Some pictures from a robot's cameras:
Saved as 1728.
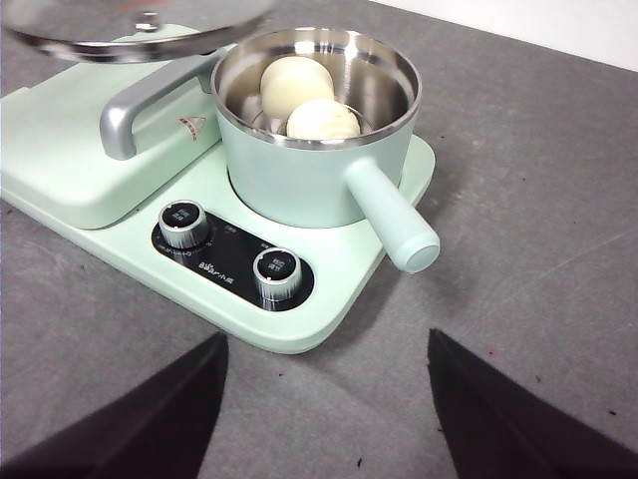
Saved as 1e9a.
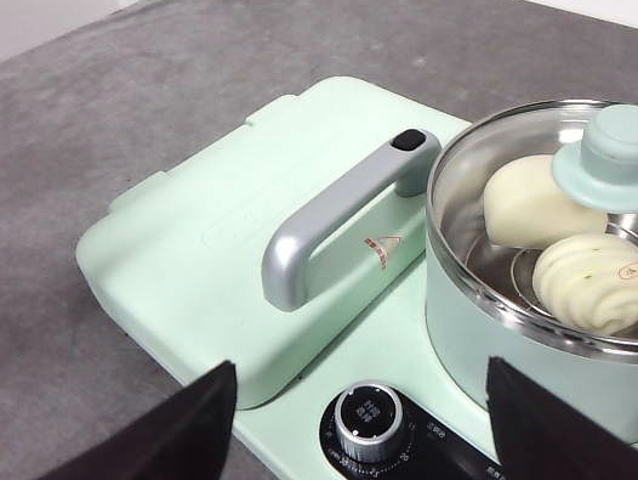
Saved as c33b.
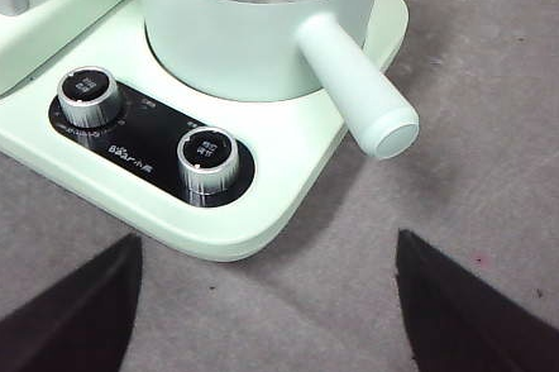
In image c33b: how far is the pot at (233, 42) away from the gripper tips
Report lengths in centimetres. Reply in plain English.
The gap is 21 cm.
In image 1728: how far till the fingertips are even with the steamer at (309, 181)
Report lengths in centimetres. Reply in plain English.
Something like 20 cm.
